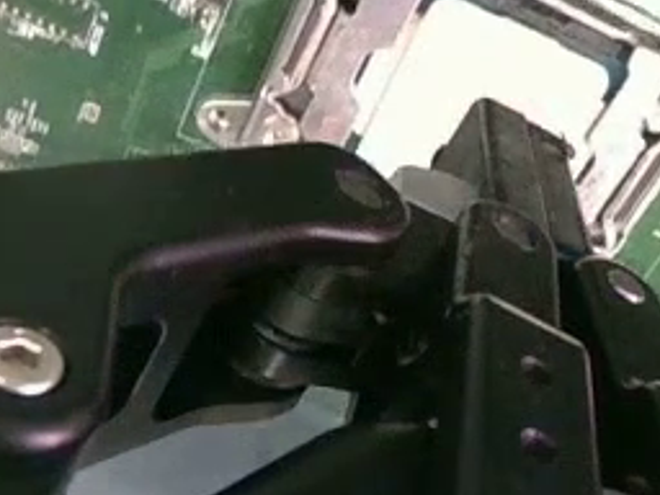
Estimate the real-world distance between the spot at pixel (452, 326) and the spot at pixel (393, 277). (in inches)
0.6
Work out which of the spot at pixel (207, 83) and the spot at pixel (452, 326) is closer to the camera.
spot at pixel (452, 326)
Straight-line distance, the spot at pixel (235, 42) to the spot at pixel (431, 70)? (in inches)
1.6
Which is nearer to the camera, would you say: the spot at pixel (235, 42) or the spot at pixel (480, 225)?
spot at pixel (480, 225)
How far is the spot at pixel (207, 83) to the spot at pixel (367, 279)? (in inches)
4.7
What's the camera's distance to the spot at pixel (367, 279)? (in inches)
4.3
Which has the larger distance to the camera, the spot at pixel (393, 277) or the spot at pixel (431, 70)?
spot at pixel (431, 70)
